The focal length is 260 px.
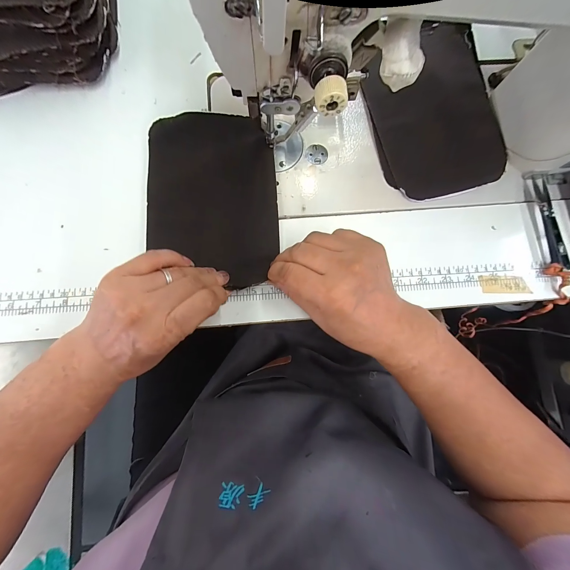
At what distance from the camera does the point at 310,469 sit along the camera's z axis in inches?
7.83

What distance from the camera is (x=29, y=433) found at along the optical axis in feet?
0.594

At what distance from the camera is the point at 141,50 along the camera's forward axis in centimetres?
30.0

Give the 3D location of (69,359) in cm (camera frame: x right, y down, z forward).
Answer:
(-16.1, 5.6, 19.5)

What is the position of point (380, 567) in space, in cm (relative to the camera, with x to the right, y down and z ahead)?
(5.7, 16.9, 15.5)

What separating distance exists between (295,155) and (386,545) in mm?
335

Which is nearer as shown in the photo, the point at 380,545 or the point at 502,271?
the point at 380,545

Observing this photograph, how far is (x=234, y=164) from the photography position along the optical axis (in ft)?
0.921

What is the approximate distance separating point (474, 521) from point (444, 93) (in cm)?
39.7

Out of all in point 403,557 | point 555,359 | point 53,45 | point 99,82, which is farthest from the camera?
point 555,359

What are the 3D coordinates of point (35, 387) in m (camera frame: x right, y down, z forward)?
(-0.179, 0.073, 0.187)

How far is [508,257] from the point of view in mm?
274

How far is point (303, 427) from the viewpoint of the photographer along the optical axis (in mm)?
237

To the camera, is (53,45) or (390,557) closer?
(390,557)

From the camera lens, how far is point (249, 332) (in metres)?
0.423

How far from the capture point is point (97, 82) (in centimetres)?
29.4

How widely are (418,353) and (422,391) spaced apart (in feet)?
0.120

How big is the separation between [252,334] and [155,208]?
23.8 cm

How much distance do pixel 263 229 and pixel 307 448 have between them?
0.205 metres

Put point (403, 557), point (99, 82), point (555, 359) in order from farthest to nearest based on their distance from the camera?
1. point (555, 359)
2. point (99, 82)
3. point (403, 557)

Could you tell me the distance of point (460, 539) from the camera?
6.63 inches

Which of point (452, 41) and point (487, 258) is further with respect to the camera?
point (452, 41)

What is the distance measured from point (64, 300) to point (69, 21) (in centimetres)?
26.4
